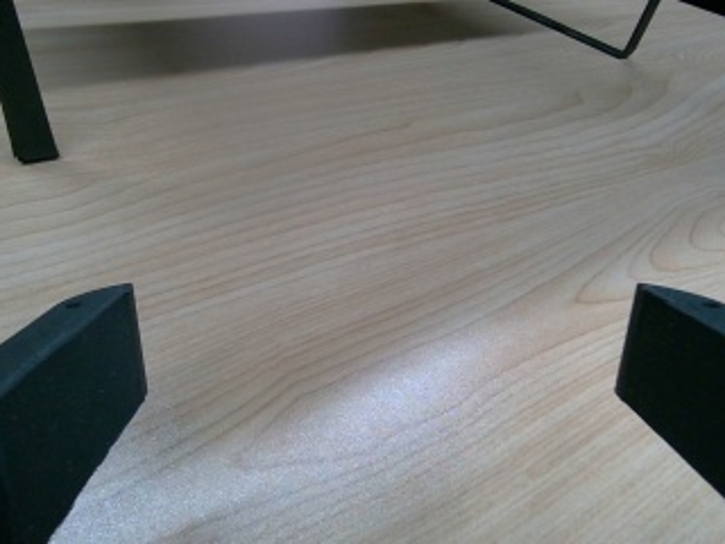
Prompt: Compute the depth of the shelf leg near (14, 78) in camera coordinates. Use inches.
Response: 6.4 in, roughly.

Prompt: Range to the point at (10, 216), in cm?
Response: 16.5 cm or so.

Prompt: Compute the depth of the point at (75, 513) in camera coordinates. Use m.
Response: About 0.103 m.

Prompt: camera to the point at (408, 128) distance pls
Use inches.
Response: Roughly 10.5 in.

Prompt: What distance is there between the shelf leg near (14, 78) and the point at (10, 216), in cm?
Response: Approximately 4.9 cm.

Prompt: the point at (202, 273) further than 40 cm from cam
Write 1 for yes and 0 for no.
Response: 0

